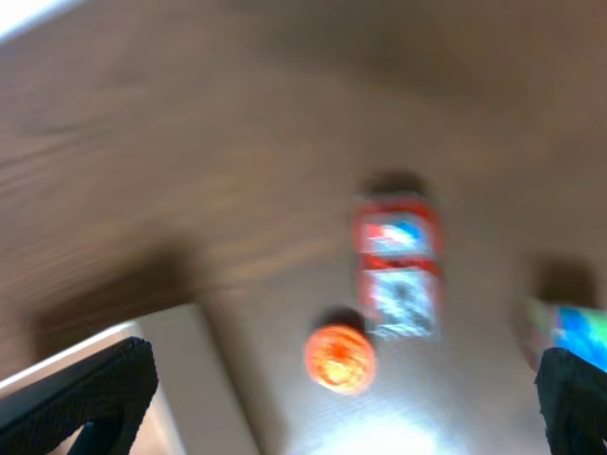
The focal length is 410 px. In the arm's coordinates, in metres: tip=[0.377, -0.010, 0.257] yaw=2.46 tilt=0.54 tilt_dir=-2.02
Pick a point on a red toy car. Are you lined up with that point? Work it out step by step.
Red toy car: at (398, 242)
Going straight down, the gripper lands at: (382, 301)
Error right in the picture: about 0.011 m
Error up in the picture: about 0.041 m
Picture right, in the arm's axes = (cos(yaw), sin(yaw)) = (cos(2.46), sin(2.46)) = (-0.777, 0.630)
Picture up, in the arm's axes = (-sin(yaw), cos(yaw)) = (-0.630, -0.777)
Move = error right * picture right + error up * picture up = 0.011 * (-0.777, 0.630) + 0.041 * (-0.630, -0.777) = (-0.034, -0.025) m
Goal = tip + move = (0.377, -0.010) + (-0.034, -0.025) = (0.343, -0.035) m
Length of the move = sqrt((-0.034)^2 + (-0.025)^2) = 0.042 m
Lined up (within 0.02 m)? 0.042 >= 0.02, so no
